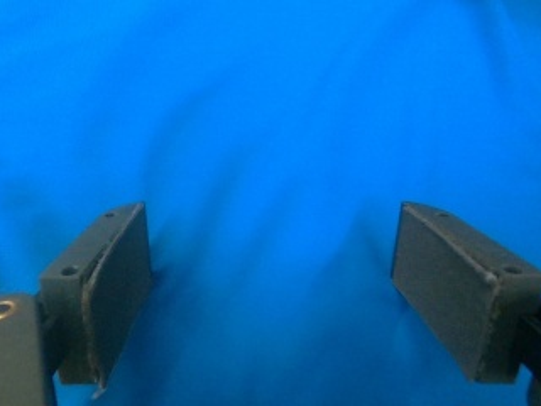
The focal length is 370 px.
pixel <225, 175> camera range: 5.6 inches
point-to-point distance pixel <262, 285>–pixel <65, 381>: 2.9 inches
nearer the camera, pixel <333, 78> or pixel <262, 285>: pixel <262, 285>
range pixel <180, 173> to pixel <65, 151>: 1.9 inches
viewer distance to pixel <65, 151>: 5.6 inches
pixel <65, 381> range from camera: 2.7 inches
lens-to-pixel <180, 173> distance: 5.6 inches
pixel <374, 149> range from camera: 5.9 inches
